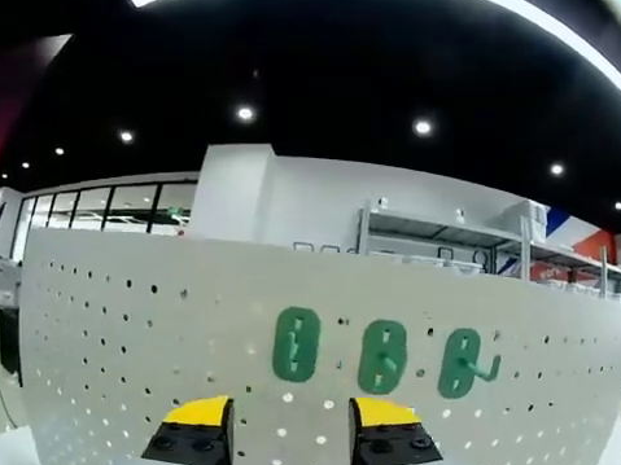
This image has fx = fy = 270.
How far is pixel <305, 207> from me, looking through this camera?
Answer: Roughly 2.76 meters
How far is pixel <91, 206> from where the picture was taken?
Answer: Roughly 3.59 meters
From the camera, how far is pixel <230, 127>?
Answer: Roughly 2.93 meters
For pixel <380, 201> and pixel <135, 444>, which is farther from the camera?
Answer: Pixel <380, 201>
